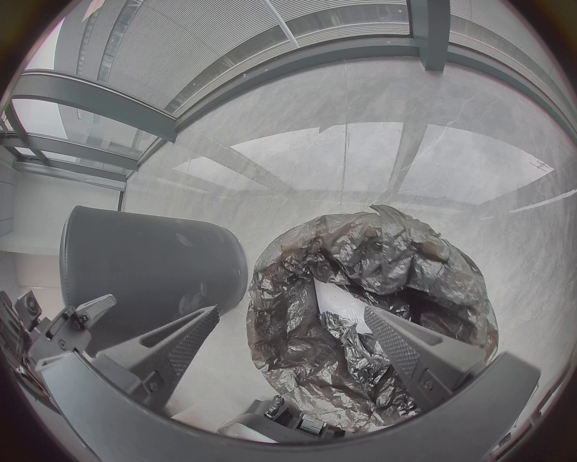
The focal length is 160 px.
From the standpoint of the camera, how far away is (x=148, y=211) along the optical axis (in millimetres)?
1029

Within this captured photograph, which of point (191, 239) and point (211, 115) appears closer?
point (191, 239)

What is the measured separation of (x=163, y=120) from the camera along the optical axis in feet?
2.50

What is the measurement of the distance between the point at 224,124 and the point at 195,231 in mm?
552

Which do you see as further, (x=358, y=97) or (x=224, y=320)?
(x=224, y=320)

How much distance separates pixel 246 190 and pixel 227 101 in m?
0.56

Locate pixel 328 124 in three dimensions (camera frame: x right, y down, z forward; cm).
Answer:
(11.3, -30.0, 37.8)

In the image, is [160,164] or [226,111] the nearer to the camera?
[226,111]

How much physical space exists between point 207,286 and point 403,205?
47.9 centimetres

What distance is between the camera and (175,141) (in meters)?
0.88

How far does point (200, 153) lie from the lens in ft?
2.18

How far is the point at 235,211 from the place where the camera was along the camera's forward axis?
51.4cm

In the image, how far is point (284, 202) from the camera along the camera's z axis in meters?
0.43

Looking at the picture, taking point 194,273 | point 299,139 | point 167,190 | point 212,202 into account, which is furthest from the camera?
point 167,190

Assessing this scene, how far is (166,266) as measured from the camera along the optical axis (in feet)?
0.83

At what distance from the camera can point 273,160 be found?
1.488 ft

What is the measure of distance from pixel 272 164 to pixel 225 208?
0.23m

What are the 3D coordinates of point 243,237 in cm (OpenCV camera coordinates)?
(-14.2, 1.8, 48.9)

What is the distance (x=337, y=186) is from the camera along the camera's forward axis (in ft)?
1.19

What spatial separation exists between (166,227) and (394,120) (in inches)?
23.94

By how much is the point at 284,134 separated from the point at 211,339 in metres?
0.85

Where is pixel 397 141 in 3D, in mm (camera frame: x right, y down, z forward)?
(264, -216, 294)

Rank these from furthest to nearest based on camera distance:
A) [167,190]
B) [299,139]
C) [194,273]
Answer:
[167,190] > [299,139] > [194,273]
